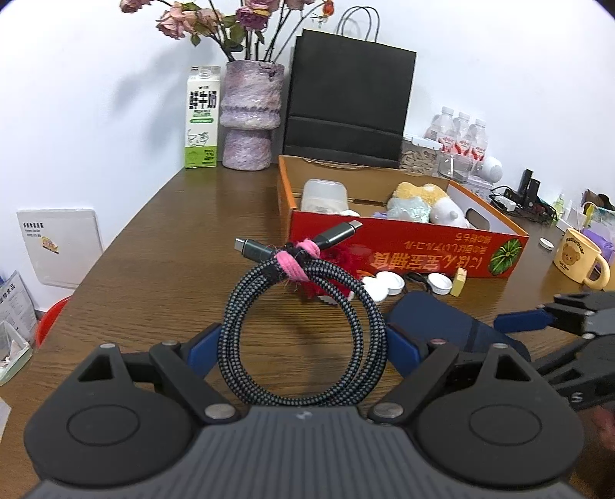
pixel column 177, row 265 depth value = 28.5 cm
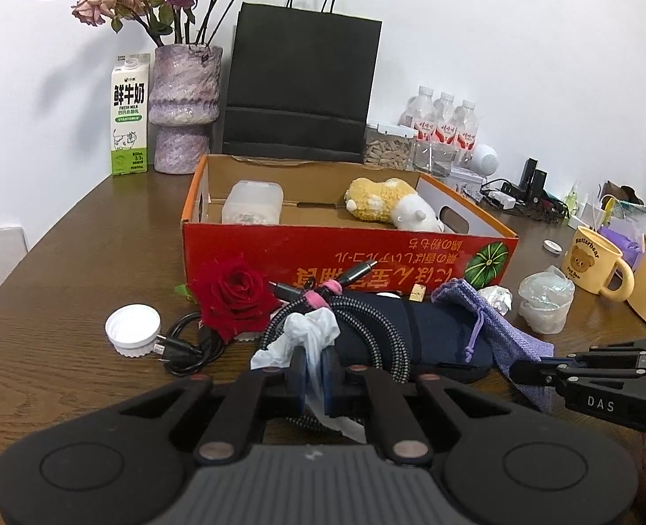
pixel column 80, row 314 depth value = 22.0 cm
